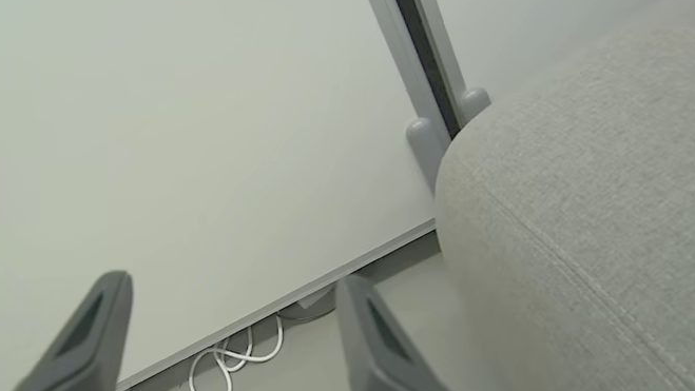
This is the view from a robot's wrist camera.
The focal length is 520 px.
> Less than 20 centimetres from the camera: is that where the point at <553, 110> is? True or false?
false
> Estimate how far the point at <553, 110> lies from the point at <236, 53> in the physical scene. Tell me briefly.
40.7 centimetres
> Give me the depth of the point at <648, 372>. Tell me briefly.
The point at <648, 372> sits about 24.7 centimetres away.
> Estimate the distance between the camera and the point at <450, 247>. Tell me briefly.
About 48.1 centimetres from the camera.
